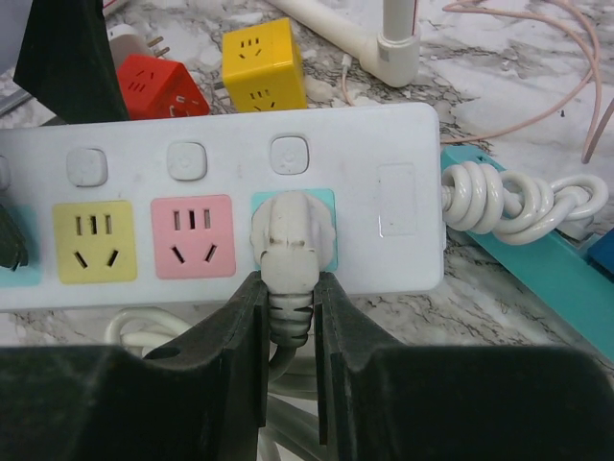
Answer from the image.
[request] Would carrying the red cube adapter to the plug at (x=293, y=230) move it farther from the camera or closer to the camera?
[reply] closer
[request] which direction does the red cube adapter need to be dragged to reach the plug, right or left?
[reply] right
[request] If the camera stays put, does the socket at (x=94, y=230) need to go right or left to end up horizontally centred?
[reply] right
[request] Hey, can you tell me if the socket is narrower than 5cm? Write 1 for yes and 0 for no.
[reply] 1
[request] Looking at the picture, is the red cube adapter down or up from the socket? Just say which.
[reply] up
[request] Thinking about the red cube adapter, would the socket need to go farther away from the camera or closer to the camera to end up in the same spot?
[reply] farther
